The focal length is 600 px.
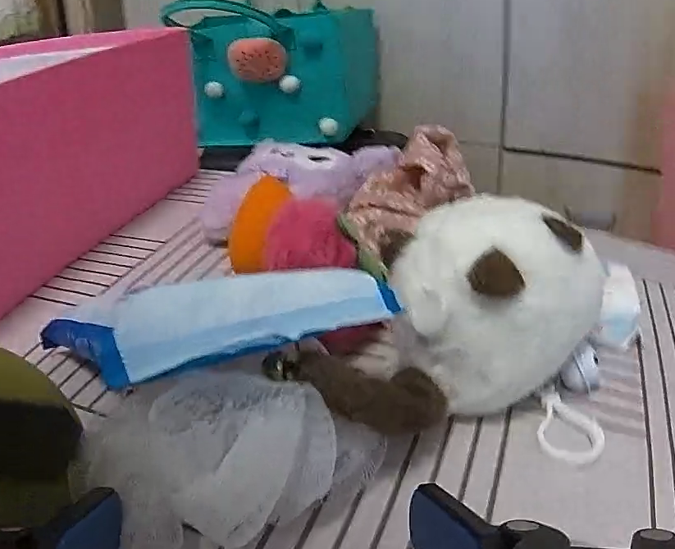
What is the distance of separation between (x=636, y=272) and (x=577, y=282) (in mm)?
160

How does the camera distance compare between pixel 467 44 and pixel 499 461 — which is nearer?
pixel 499 461

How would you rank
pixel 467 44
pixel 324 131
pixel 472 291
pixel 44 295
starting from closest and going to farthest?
pixel 472 291, pixel 44 295, pixel 324 131, pixel 467 44

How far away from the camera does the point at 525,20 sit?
3.053 feet

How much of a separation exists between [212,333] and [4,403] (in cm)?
5.4

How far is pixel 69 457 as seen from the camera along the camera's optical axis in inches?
4.79

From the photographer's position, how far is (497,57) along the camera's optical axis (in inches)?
38.22

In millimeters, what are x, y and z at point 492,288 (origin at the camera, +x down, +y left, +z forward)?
(3, -48, 184)

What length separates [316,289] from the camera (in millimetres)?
169

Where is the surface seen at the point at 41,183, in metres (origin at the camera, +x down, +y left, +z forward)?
(-0.049, 0.145, 0.279)

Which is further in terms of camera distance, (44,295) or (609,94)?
(609,94)

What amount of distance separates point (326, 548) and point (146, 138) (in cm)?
28.8

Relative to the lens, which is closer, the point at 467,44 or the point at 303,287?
the point at 303,287

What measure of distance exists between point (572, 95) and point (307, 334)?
964 mm

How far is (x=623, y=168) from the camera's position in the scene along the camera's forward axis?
3.287 ft

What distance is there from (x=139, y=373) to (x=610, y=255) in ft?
0.97

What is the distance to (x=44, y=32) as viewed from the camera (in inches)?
46.69

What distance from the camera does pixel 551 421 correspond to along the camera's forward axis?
21.4 centimetres

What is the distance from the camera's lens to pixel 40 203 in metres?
0.28

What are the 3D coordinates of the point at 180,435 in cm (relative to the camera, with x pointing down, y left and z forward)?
(4.0, 3.9, 14.6)

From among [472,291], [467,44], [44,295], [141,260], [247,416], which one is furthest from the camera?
[467,44]

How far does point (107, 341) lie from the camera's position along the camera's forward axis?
0.14 m

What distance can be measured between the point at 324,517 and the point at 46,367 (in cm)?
13.8
